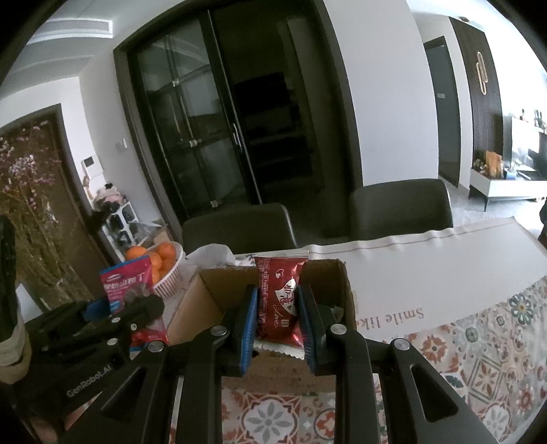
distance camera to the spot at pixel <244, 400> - 26 cm
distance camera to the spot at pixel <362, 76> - 89 cm
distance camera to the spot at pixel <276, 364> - 19 cm
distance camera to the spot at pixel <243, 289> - 34 cm
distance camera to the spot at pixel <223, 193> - 158 cm
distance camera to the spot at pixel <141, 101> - 117 cm
